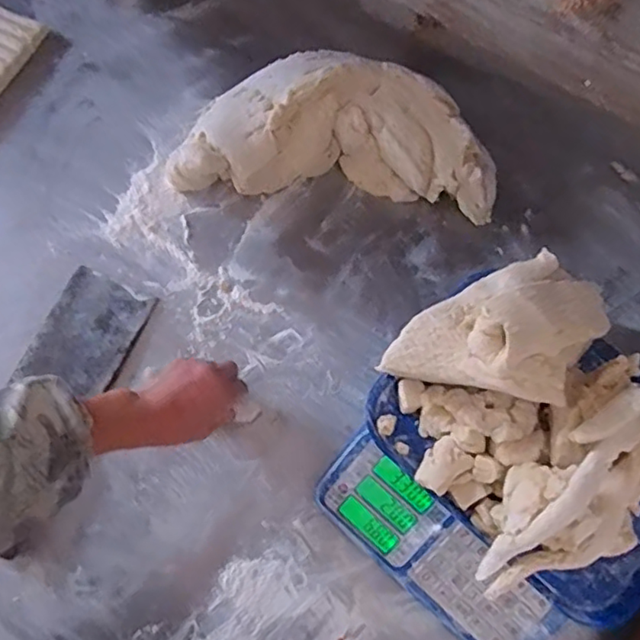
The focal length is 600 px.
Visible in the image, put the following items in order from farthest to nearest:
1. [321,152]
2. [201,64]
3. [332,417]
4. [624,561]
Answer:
[201,64] → [321,152] → [332,417] → [624,561]

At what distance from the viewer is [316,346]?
71.1 cm

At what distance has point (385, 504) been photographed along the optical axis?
612 millimetres

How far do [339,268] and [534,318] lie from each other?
0.977 feet

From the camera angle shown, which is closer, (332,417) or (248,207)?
(332,417)

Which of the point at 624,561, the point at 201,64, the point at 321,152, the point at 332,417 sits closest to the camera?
the point at 624,561

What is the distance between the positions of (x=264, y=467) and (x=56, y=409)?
9.79 inches

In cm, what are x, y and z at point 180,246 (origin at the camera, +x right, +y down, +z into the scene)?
(-17.3, -9.2, 74.2)

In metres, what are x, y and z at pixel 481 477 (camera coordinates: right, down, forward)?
(0.145, 0.141, 0.547)

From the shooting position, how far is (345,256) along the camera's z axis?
2.469 ft

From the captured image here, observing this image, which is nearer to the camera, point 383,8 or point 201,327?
point 201,327

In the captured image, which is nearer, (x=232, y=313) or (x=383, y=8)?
(x=232, y=313)

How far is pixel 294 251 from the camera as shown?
748mm

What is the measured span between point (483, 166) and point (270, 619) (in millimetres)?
569

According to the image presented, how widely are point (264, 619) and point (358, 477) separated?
0.170 m

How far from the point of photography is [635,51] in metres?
0.476

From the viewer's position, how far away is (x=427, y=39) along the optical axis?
93.5 centimetres

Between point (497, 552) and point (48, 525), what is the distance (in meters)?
0.447

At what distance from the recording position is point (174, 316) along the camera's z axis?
0.709m

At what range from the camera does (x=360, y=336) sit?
714 mm

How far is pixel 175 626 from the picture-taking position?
60.9 cm

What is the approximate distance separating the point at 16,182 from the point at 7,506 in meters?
0.472

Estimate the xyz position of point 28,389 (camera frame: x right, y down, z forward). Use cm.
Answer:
(-22.5, 5.4, 46.4)
